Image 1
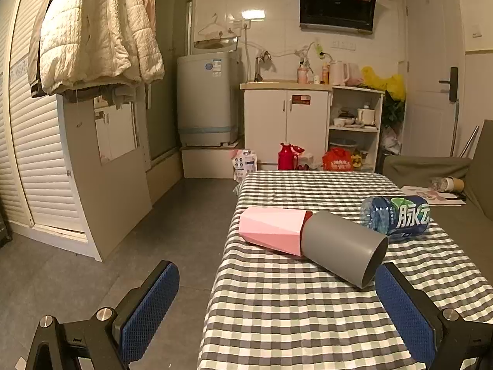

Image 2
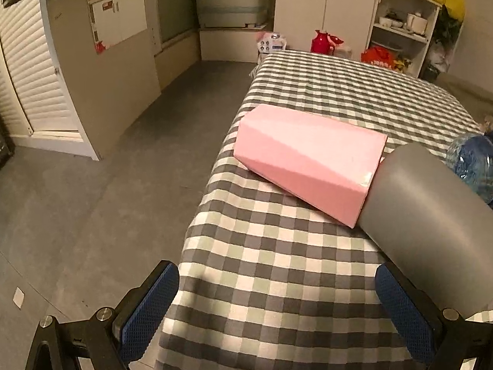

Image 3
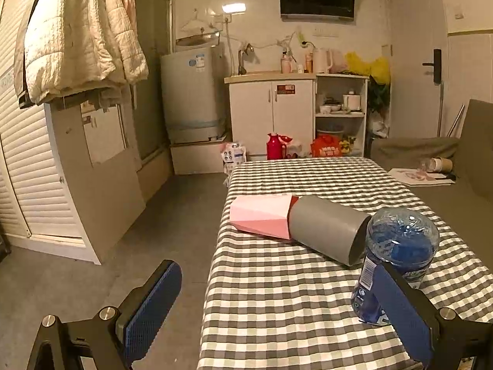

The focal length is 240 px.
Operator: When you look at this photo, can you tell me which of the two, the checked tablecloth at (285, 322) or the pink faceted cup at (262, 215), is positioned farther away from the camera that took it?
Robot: pink faceted cup
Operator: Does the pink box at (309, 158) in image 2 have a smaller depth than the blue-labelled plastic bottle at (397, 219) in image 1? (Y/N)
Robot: Y
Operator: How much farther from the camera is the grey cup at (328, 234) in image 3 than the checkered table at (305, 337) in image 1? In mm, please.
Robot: 74
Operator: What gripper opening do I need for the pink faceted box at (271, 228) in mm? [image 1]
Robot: 57
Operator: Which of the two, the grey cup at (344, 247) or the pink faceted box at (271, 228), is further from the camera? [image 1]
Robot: pink faceted box
